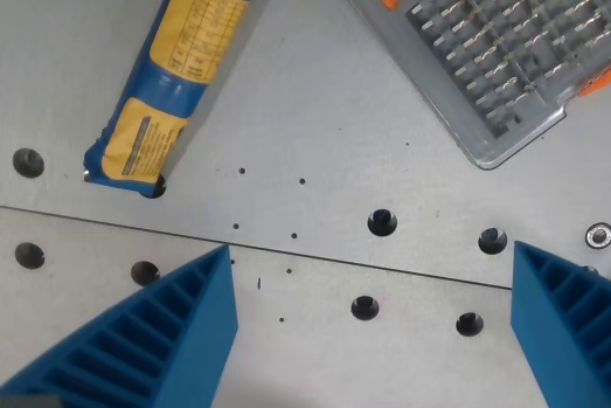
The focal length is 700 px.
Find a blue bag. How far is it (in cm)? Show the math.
Pixel: (178, 70)
Edge pixels: (138, 57), (206, 88)
Apparent size = √((206 − 138)² + (88 − 57)²) = 75 px
Actual size ≈ 3.8 cm
Depth = focal length × actual size ÷ apparent size = 700 × 3.8 ÷ 75 = 35.5 cm
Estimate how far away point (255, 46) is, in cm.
39.2
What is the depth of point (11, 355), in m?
0.476
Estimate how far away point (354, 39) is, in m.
0.390
